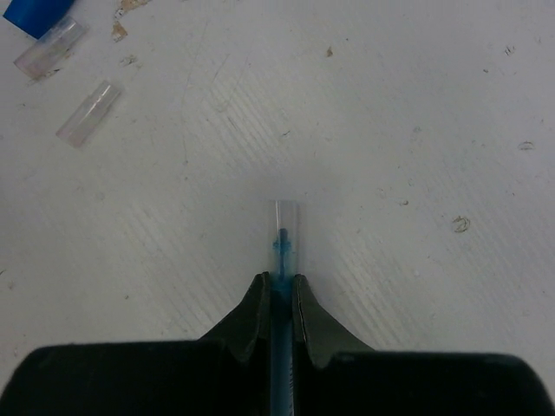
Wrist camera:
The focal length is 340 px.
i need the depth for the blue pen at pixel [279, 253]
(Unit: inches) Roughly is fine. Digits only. 6
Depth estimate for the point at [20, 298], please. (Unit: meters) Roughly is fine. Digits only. 0.16
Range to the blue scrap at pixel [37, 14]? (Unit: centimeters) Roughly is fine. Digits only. 15
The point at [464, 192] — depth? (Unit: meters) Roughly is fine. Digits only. 0.15
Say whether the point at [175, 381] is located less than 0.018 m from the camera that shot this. no
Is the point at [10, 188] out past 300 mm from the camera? no
